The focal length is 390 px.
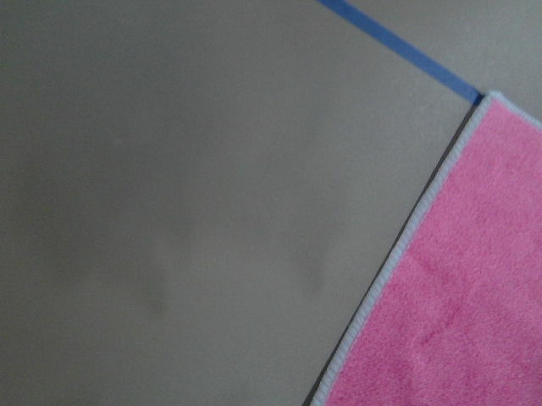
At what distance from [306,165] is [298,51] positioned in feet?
0.219

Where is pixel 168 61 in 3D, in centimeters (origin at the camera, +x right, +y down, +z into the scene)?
(-5.7, -7.9, 21.7)

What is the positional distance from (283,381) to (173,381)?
0.196ft

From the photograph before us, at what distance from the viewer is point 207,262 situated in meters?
0.215

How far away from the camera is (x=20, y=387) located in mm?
199

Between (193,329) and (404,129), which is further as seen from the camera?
(404,129)

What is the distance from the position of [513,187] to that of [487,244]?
4.0cm

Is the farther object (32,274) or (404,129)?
(404,129)

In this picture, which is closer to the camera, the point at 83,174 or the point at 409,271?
the point at 83,174

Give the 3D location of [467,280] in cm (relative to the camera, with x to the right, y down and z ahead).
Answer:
(11.7, 4.5, 23.4)

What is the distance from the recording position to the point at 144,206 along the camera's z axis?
212mm

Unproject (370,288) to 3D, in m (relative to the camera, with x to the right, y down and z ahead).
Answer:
(0.057, 0.049, 0.227)

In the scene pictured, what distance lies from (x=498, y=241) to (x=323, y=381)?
0.441 feet

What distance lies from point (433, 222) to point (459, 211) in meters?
0.018

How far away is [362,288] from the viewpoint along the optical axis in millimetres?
227

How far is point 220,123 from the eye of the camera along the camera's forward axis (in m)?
0.219

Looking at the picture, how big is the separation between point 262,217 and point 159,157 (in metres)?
0.065

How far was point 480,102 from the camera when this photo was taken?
243 millimetres

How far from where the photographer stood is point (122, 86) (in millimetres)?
213

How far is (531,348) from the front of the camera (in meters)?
0.238

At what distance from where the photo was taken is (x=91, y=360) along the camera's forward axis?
0.205 meters
